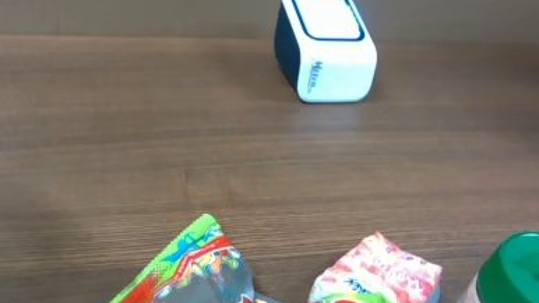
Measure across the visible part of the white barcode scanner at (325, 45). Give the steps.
True span ≈ 11.1 cm
Endpoints: (275, 45), (373, 45)
Span in the image = 373 − 275 = 98 px
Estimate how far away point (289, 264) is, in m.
0.320
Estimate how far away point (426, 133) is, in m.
0.473
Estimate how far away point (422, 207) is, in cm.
38.1
